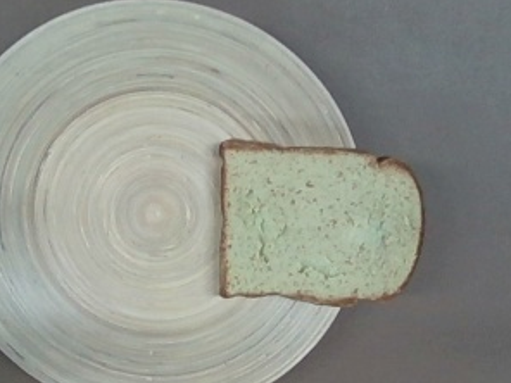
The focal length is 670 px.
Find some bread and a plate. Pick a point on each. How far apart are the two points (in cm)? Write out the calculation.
Bread: pixel (320, 221), depth ≈ 47.0 cm
Plate: pixel (78, 187), depth ≈ 50.0 cm
Difference across the image ≈ 17.8 cm
Depth difference = 50.0 - 47.0 = 3.0 cm
Straight-line distance = √(difference across the image² + depth difference²) = √(17.8² + 3.0²) = 18.1 cm
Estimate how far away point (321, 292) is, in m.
0.48
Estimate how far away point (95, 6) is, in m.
0.44
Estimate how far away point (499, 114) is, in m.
0.51
